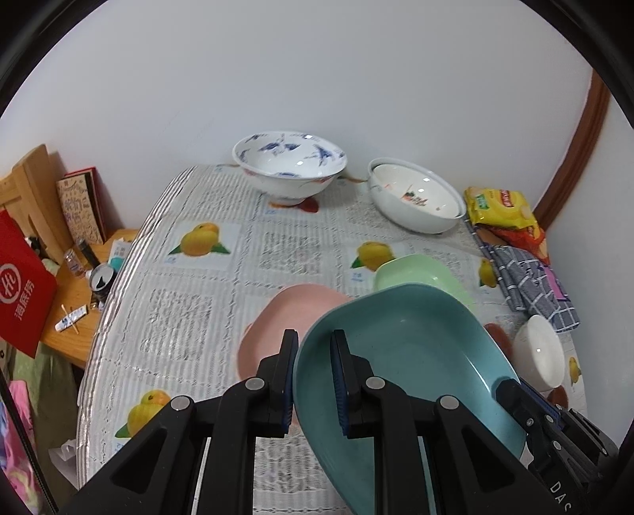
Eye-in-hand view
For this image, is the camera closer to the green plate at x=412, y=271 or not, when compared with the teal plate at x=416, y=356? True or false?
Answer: false
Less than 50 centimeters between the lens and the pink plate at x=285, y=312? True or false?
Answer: true
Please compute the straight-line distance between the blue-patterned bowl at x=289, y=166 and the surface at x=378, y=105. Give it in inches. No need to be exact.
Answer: 8 inches
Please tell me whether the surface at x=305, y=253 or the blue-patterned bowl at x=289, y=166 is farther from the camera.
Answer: the blue-patterned bowl at x=289, y=166
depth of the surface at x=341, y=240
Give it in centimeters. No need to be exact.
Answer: 36 centimeters
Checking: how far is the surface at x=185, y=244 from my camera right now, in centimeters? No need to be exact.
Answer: 31 centimeters
